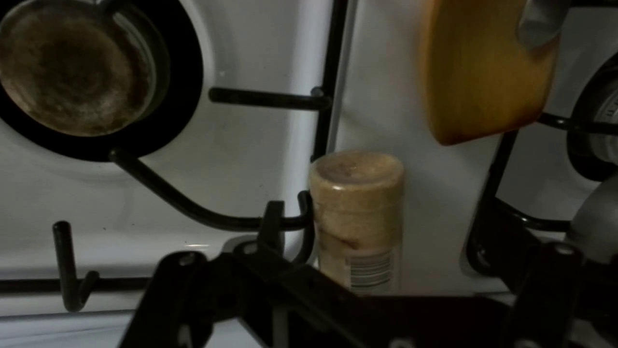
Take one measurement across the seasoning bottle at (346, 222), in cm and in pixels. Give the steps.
Physical size ~ 3.9 cm
Edges: (315, 221), (402, 224)
Size in the image = sqrt((402 - 315)**2 + (224 - 221)**2) = 87 px
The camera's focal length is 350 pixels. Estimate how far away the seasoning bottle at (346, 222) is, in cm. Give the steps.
Distance from the camera = focal length * physical size / size in the image = 350 * 3.9 / 87 = 15.7 cm
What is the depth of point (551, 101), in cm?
22.6
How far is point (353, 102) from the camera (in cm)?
17.6
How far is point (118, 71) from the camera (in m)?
0.16
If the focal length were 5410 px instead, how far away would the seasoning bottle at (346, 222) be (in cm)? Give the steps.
Distance from the camera = focal length * physical size / size in the image = 5410 * 3.9 / 87 = 242.5 cm
